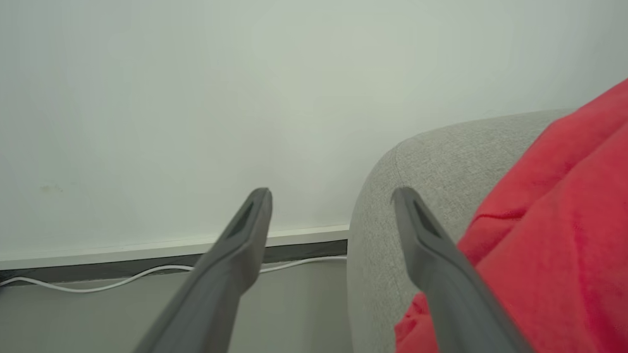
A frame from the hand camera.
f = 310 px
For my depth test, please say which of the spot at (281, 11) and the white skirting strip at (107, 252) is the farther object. white skirting strip at (107, 252)
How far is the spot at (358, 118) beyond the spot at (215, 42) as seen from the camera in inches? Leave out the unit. 2.5
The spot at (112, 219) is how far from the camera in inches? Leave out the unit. 19.0
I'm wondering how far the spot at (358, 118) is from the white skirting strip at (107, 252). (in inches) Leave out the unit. 17.7
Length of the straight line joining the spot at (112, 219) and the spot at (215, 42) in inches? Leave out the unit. 12.7
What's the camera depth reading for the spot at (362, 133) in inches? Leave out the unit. 16.7
